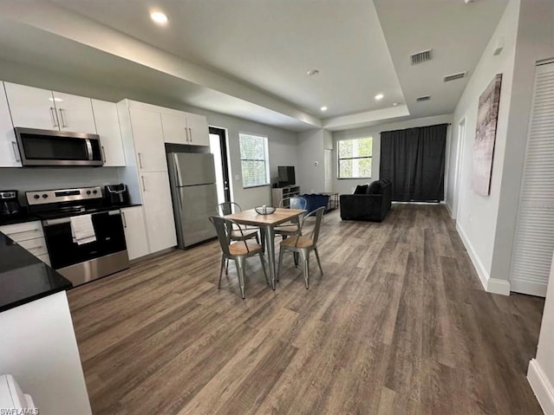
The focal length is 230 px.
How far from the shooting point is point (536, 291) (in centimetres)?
213

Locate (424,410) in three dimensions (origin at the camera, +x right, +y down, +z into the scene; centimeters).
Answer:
(78, 107, 122)

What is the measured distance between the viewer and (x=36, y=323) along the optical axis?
86 centimetres

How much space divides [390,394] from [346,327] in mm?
572

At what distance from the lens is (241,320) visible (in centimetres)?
200

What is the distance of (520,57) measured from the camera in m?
1.89

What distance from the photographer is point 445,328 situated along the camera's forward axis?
1799 millimetres

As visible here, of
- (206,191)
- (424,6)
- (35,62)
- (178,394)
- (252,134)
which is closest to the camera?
(178,394)

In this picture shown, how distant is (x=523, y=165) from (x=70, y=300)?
456cm

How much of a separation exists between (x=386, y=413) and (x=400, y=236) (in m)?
3.39

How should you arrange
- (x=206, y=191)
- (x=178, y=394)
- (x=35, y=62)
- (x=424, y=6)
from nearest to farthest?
(x=178, y=394), (x=424, y=6), (x=35, y=62), (x=206, y=191)

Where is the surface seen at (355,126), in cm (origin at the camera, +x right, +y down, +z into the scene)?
(247, -259, 732)

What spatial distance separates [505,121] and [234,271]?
3.19 meters

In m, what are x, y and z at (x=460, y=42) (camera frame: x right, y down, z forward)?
(2.16, -1.94, 2.71)

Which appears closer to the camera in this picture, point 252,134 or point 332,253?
point 332,253

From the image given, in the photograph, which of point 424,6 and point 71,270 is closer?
point 424,6

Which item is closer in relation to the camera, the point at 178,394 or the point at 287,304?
the point at 178,394

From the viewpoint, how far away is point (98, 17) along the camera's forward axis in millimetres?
2242

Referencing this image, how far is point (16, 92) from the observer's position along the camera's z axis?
7.81 ft

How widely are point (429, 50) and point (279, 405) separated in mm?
3951

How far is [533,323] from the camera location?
181cm

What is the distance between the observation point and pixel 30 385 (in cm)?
86

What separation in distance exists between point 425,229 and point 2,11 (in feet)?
19.7
